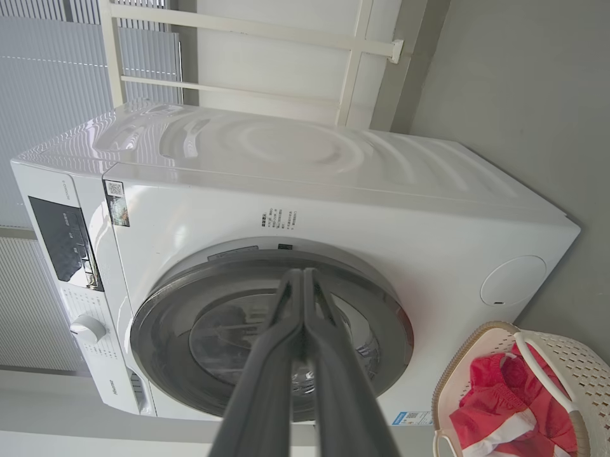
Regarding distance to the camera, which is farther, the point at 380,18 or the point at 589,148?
the point at 380,18

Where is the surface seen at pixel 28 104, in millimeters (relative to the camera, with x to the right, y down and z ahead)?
(-1170, -529, 1283)

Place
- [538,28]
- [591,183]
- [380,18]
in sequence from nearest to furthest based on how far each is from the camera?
[591,183] → [538,28] → [380,18]

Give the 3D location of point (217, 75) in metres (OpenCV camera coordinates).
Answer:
(-0.340, -0.588, 1.234)

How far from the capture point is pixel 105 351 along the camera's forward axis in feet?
1.848

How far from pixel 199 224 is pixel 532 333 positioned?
47.1cm

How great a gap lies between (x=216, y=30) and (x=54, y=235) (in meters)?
1.025

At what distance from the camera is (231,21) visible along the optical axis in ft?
3.682

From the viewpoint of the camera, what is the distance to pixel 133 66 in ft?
3.862

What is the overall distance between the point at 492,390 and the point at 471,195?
0.992 ft

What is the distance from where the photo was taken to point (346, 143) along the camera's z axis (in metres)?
0.696

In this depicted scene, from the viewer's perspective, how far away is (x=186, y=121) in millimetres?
675

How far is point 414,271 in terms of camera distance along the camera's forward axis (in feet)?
1.577

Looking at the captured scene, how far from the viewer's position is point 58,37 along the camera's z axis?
46.58 inches

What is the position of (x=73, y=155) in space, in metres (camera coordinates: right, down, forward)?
(-0.332, -0.106, 0.438)

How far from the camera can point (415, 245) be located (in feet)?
1.503

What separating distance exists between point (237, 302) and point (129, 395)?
14.93 inches

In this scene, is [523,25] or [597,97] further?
[523,25]

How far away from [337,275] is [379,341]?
0.552 feet

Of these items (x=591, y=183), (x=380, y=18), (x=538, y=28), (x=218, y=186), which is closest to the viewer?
(x=218, y=186)

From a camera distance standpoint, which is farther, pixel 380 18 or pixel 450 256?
pixel 380 18

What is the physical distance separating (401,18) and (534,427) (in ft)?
4.199

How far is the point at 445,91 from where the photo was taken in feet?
3.228
